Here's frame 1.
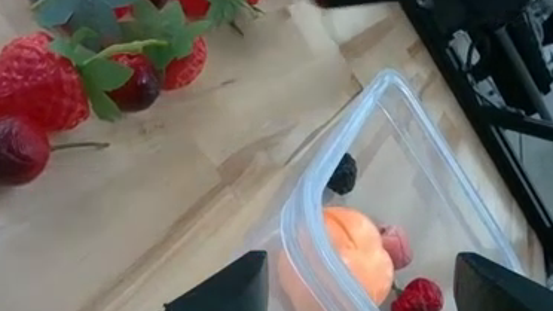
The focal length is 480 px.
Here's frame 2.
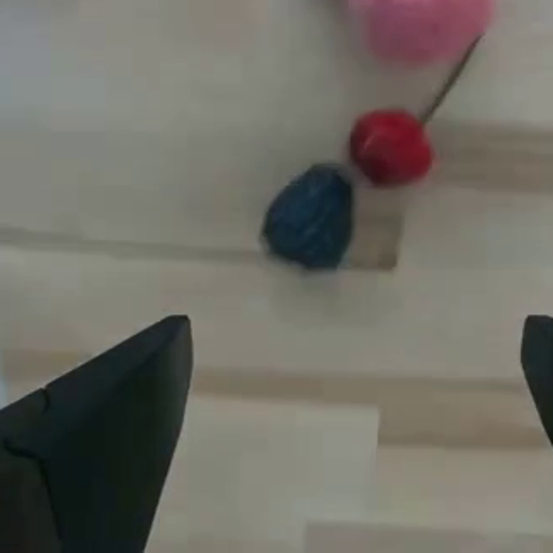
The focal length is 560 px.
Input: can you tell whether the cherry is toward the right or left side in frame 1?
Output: left
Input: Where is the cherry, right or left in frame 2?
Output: right
